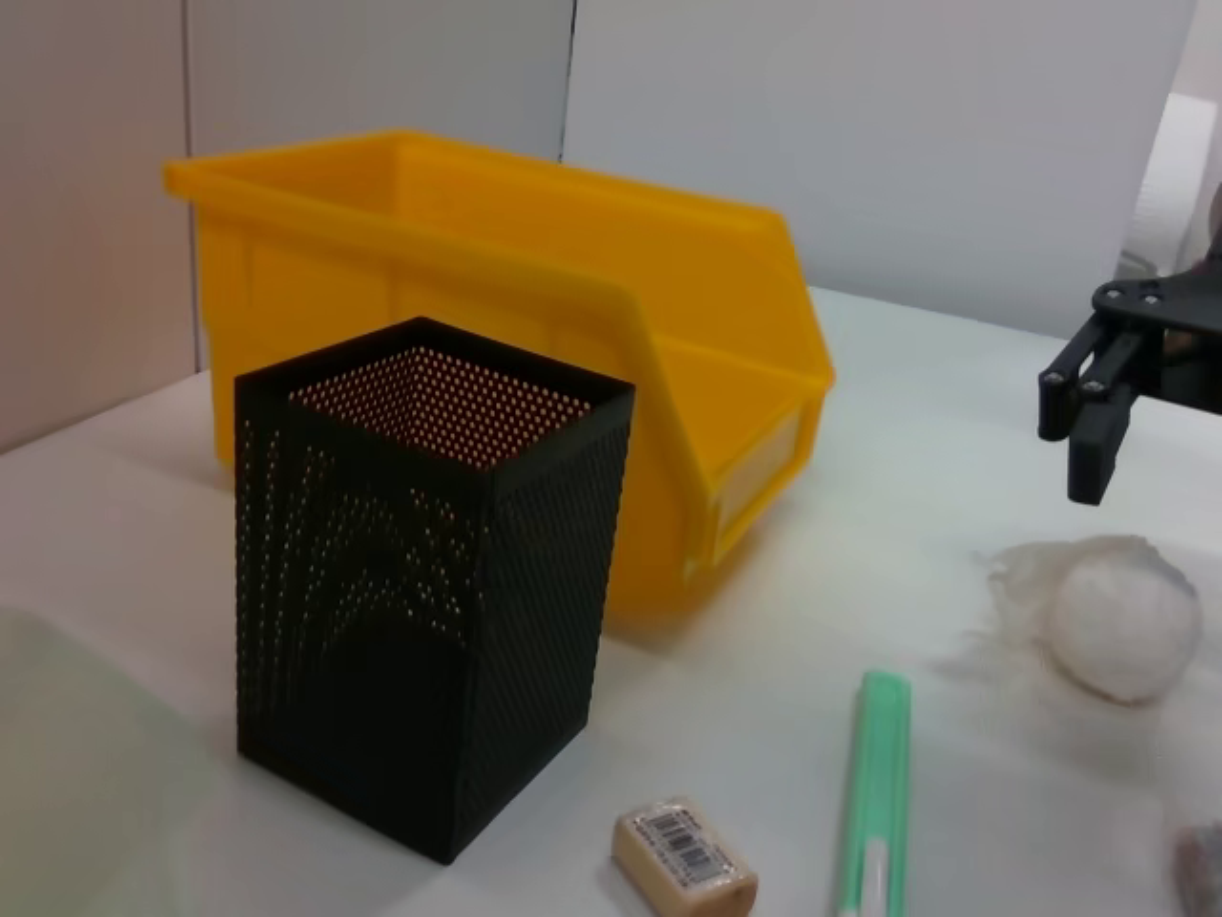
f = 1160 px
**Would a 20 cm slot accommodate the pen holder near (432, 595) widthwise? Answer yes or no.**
Yes.

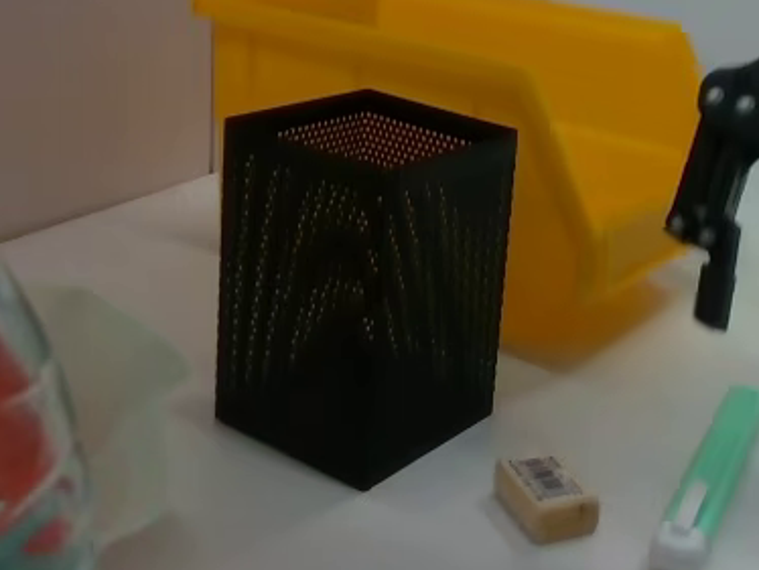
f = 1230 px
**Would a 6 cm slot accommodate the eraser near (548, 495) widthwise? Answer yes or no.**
Yes.

